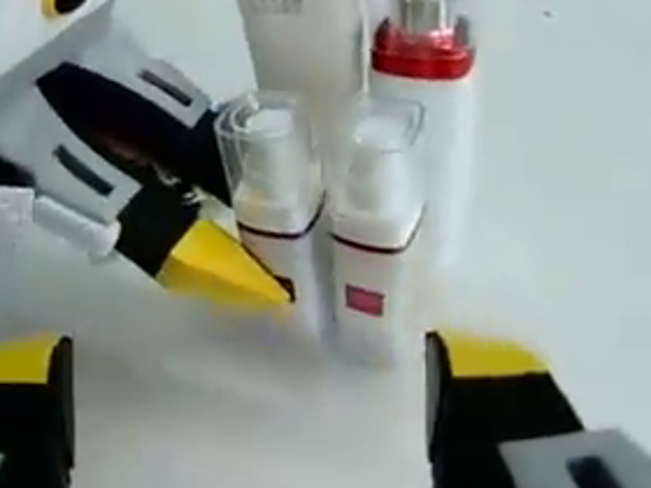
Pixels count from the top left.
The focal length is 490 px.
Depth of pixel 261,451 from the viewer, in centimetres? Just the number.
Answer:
19.3
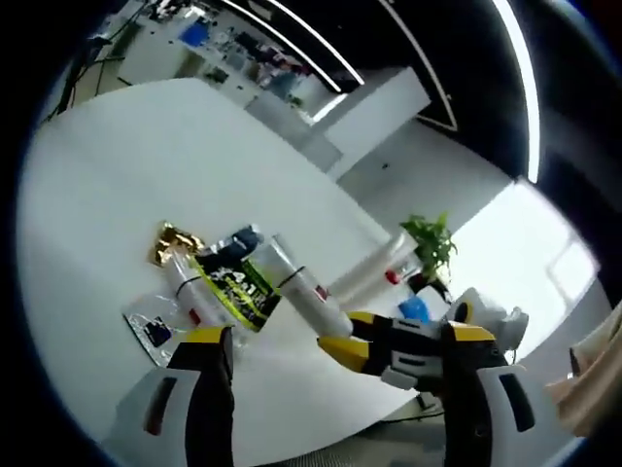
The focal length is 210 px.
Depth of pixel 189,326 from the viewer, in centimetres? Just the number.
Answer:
14.7
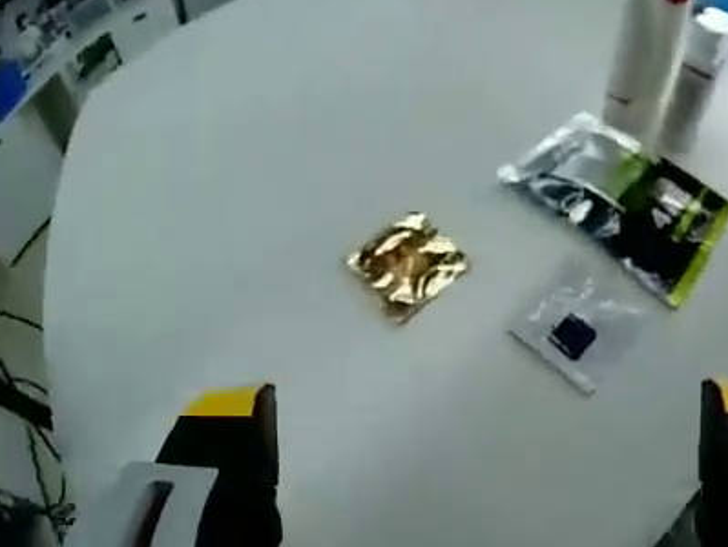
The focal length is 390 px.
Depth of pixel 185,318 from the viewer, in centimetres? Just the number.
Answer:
27.6
